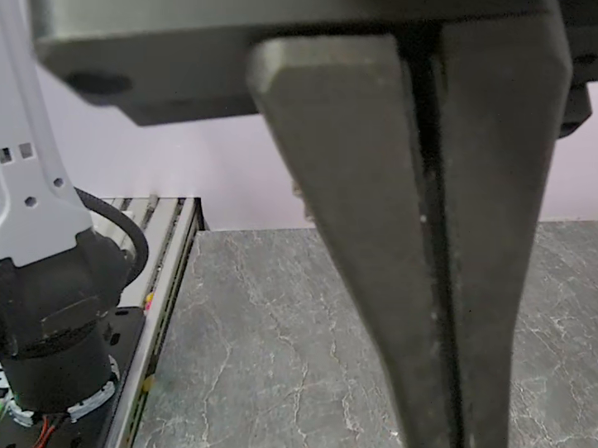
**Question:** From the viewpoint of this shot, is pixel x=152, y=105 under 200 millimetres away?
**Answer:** Yes.

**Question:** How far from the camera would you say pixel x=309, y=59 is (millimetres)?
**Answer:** 81 millimetres.

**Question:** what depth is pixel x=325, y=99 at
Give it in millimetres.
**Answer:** 81 millimetres.

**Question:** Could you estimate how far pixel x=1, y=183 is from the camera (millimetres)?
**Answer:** 399 millimetres.

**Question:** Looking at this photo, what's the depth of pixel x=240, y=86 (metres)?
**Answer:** 0.095 metres.

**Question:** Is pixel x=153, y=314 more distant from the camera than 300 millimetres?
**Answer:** Yes.

